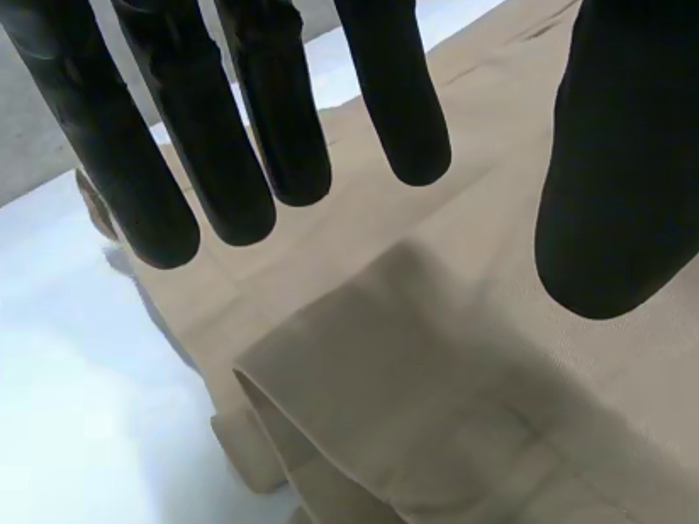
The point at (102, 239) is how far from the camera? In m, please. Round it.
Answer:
Measured from the camera, the point at (102, 239) is 0.45 meters away.
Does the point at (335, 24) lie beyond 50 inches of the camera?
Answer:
No
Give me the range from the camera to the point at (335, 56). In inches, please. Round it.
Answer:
In this image, the depth of the point at (335, 56) is roughly 27 inches.
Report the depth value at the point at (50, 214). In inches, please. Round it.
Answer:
The point at (50, 214) has a depth from the camera of 22 inches.
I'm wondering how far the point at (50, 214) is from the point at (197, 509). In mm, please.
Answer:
The 3D distance between the point at (197, 509) and the point at (50, 214) comes to 419 millimeters.
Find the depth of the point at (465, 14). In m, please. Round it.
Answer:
The range from the camera to the point at (465, 14) is 0.62 meters.
